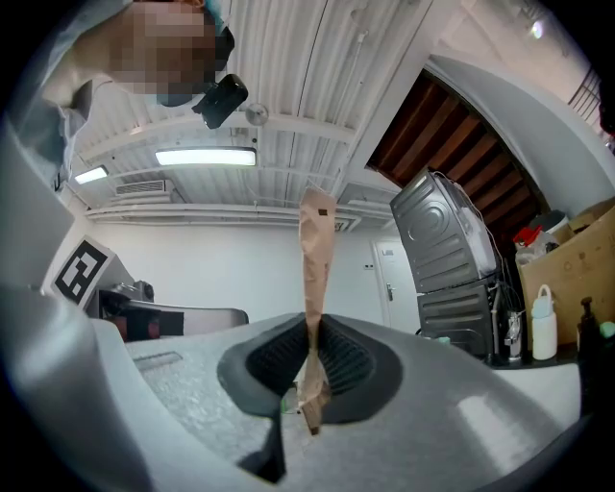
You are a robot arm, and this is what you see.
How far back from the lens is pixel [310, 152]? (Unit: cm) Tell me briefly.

The camera is separated from pixel [310, 152] by 166 cm.

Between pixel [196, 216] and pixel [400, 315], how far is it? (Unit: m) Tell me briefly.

From pixel [400, 315] to pixel [196, 216] it is 4.11 m.

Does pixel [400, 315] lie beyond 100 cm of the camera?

Yep.

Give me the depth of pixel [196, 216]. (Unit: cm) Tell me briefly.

The range from the camera to pixel [196, 216] is 213 cm.

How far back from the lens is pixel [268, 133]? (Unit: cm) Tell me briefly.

Pixel [268, 133] appears at a camera distance of 137 cm.

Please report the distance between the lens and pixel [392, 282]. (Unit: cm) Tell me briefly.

The camera sees pixel [392, 282] at a depth of 257 cm.

